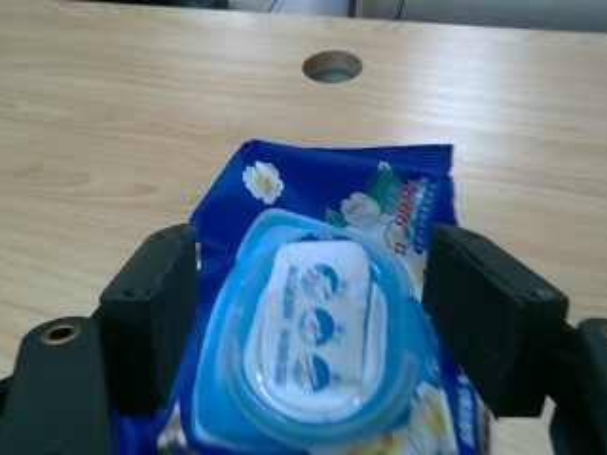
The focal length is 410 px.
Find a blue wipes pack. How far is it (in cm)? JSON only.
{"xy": [319, 372], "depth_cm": 15.8}
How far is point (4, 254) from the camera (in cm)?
24.7
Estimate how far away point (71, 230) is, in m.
0.255
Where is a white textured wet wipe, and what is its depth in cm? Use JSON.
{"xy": [313, 300], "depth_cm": 17.5}
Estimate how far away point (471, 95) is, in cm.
30.3
